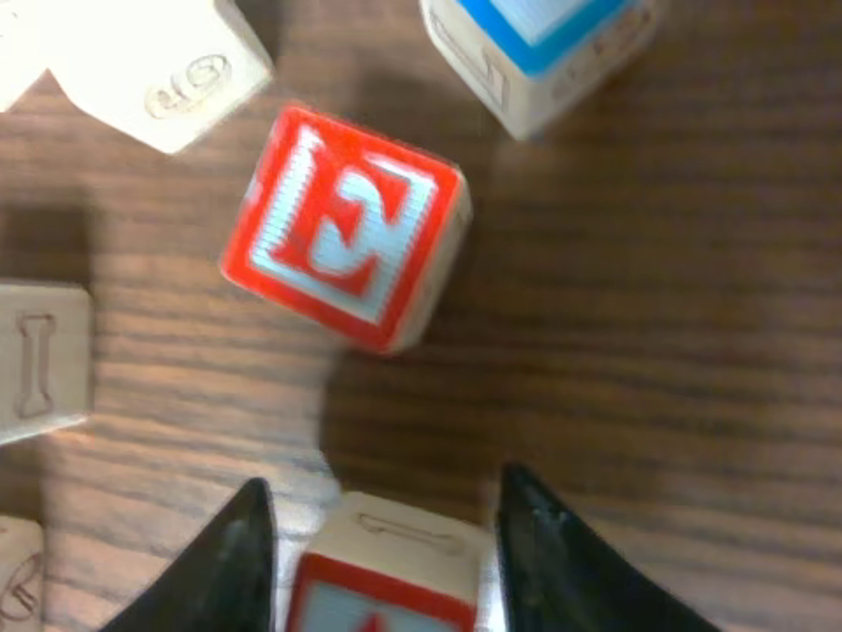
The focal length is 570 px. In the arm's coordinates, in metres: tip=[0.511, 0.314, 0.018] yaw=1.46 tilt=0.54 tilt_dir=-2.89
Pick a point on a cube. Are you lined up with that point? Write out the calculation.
Cube: at (393, 559)
Spot straight below the gripper: (368, 522)
Error right in the picture ≈ 0.006 m
Error up in the picture ≈ -0.004 m
Picture right, in the arm's axes = (cos(yaw), sin(yaw)) = (cos(1.46), sin(1.46)) = (0.111, 0.994)
Picture up, in the arm's axes = (-sin(yaw), cos(yaw)) = (-0.994, 0.111)
Move = error right * picture right + error up * picture up = 0.006 * (0.111, 0.994) + (-0.004) * (-0.994, 0.111) = (0.005, 0.006) m
New position = tip + move = (0.511, 0.314) + (0.005, 0.006) = (0.516, 0.320) m
Length of the move = sqrt(0.005^2 + 0.006^2) = 0.008 m
Lined up (within 0.02 m)? 0.008 < 0.02, so yes
